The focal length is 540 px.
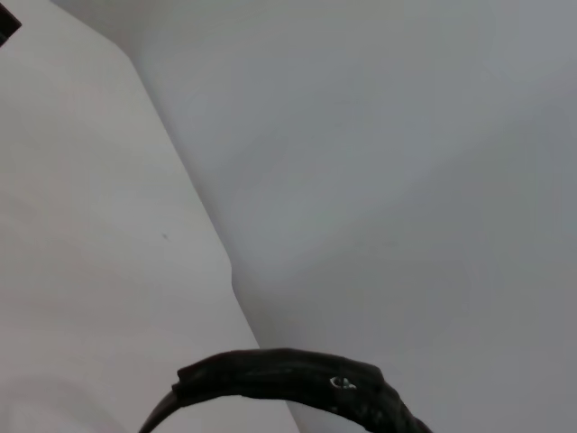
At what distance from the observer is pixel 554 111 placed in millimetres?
447

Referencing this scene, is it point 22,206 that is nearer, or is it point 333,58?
point 22,206

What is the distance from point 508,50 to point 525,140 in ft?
0.28

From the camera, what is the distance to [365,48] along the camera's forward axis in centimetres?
56.8

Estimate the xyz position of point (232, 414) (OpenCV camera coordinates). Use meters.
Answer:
(-0.046, 0.144, 0.404)

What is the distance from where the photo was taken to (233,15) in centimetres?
69.3

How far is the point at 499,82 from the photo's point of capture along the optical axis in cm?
47.9

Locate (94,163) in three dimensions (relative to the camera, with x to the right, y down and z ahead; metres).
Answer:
(-0.181, -0.049, 0.495)

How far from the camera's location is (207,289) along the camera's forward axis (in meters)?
0.50

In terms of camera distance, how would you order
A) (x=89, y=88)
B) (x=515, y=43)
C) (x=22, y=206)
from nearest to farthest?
(x=22, y=206) → (x=515, y=43) → (x=89, y=88)

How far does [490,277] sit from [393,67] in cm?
22.9

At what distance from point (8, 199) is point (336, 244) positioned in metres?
0.28

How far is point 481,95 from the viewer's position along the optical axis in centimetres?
48.5

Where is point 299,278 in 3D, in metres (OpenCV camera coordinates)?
(0.005, 0.060, 0.542)

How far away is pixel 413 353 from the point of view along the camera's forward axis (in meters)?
0.46

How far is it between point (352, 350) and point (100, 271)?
0.750 ft

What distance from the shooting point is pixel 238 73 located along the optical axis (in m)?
0.66

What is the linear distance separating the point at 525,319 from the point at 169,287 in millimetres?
282

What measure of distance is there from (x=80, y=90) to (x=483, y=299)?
1.475 ft

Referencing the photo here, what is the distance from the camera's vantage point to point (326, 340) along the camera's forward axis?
0.51 metres

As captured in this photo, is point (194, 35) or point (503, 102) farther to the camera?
point (194, 35)

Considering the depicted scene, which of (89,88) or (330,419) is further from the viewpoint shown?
(89,88)

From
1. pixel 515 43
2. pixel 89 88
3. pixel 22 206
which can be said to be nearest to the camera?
pixel 22 206
